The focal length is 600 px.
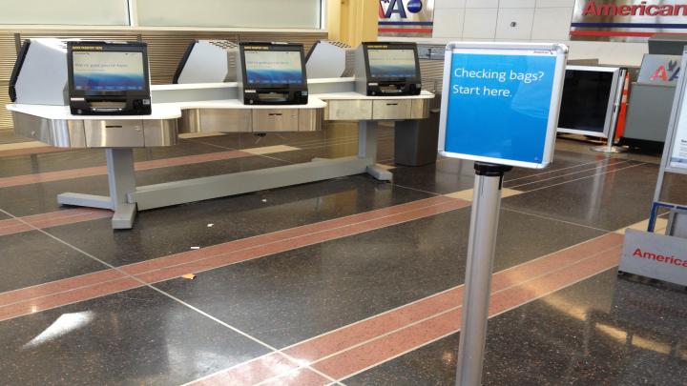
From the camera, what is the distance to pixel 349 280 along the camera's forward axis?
3697mm

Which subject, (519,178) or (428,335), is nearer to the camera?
(428,335)

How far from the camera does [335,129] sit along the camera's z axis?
31.6 ft

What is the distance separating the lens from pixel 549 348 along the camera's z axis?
2.95 metres

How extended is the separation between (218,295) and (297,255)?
0.78 m

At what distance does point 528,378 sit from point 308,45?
9.22m

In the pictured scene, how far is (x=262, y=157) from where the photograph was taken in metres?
7.25

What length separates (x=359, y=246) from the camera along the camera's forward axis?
4305mm

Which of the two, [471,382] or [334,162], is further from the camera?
[334,162]

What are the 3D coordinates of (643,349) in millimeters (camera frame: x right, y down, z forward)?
(1472, 768, 2965)

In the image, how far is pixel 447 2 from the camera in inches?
493

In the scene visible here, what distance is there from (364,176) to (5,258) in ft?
11.6

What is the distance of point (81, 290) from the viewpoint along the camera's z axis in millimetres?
3459

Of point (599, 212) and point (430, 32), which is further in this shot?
point (430, 32)

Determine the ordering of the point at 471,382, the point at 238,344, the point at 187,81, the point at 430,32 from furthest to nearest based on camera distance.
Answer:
the point at 430,32, the point at 187,81, the point at 238,344, the point at 471,382

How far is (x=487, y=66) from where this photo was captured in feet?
5.97

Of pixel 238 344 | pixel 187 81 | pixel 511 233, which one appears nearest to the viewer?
pixel 238 344

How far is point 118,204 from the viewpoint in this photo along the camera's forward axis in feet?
15.7

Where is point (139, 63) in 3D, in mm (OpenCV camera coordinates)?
(-1500, -956, 4449)

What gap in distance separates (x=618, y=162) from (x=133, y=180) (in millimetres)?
5833

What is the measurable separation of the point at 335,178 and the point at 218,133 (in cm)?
320

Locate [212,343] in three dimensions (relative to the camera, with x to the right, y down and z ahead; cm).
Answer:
(-63, 72, 290)

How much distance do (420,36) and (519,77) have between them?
11.9 meters
